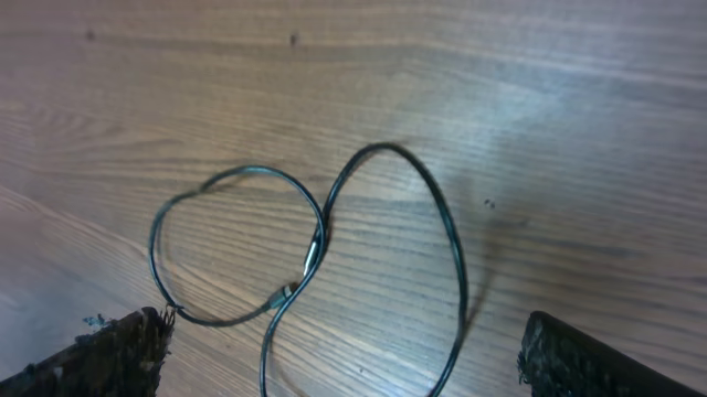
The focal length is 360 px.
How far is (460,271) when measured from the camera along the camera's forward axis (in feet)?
0.788

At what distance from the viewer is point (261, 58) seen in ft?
0.958

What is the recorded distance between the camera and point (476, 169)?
0.230m

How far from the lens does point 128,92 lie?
1.197ft

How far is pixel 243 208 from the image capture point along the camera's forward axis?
0.315m

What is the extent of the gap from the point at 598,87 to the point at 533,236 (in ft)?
0.302

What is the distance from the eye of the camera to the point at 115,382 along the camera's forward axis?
0.237 feet

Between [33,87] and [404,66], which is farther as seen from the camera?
[33,87]

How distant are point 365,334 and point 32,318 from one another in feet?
1.671

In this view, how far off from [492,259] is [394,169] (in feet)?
0.289

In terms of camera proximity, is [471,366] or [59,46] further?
[59,46]

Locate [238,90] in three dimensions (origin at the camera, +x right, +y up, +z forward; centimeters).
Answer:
(-9.6, 9.0, 30.5)

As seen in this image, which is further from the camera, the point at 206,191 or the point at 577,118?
the point at 206,191

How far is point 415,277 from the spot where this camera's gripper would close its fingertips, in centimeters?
16.8

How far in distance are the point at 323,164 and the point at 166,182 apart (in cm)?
17.9

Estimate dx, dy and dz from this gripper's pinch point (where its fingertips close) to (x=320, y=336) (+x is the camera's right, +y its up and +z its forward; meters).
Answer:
(-0.024, -0.081, 0.199)

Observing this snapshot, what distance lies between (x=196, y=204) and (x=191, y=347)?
149 millimetres

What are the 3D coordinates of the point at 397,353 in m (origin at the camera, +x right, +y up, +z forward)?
(0.035, -0.117, 0.266)

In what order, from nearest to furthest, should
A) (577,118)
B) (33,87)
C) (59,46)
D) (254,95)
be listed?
1. (577,118)
2. (254,95)
3. (59,46)
4. (33,87)

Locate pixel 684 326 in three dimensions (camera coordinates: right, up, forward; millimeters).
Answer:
(181, -71, 193)

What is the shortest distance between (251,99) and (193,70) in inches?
2.84

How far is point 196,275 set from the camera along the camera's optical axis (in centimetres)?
34.8

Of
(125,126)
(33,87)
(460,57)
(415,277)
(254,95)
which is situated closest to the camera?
(460,57)

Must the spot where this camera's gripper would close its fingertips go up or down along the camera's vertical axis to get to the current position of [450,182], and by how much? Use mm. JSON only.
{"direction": "up", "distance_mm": 44}

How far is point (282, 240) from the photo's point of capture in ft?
0.988

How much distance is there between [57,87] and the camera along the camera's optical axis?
41.7 centimetres

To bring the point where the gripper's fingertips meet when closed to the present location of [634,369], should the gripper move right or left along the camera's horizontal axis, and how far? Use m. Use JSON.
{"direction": "right", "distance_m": 0.051}
